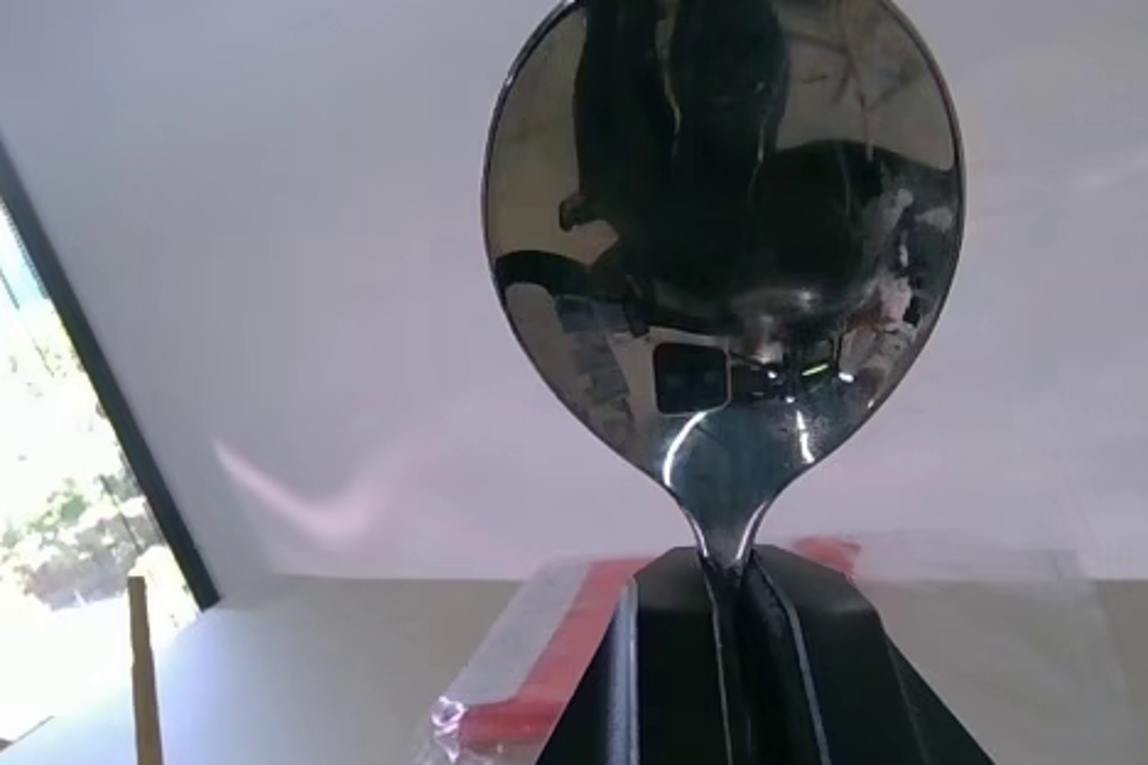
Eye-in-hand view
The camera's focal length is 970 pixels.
Query: Looking at the picture, what's the actual width of the slippery metal spoon at (724, 216)?
A: 50 mm
B: 26 mm
Result: A
Query: From this vantage point, how far off is the slippery metal spoon at (724, 216)?
A: 151 mm
B: 97 mm
Result: B
